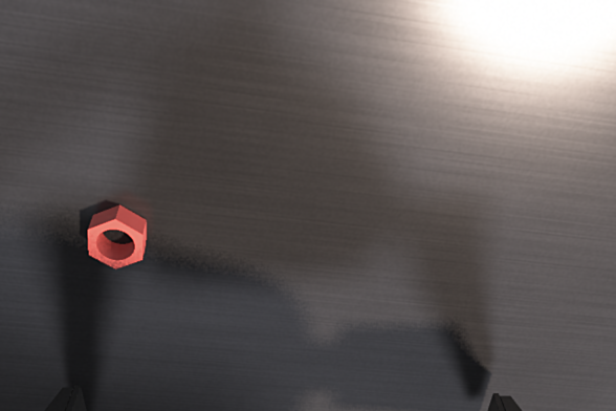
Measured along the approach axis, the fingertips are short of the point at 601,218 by 5mm.
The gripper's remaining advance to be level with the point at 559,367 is 6mm.
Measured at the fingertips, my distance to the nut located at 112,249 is 57mm.
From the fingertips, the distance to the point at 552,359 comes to 62mm.
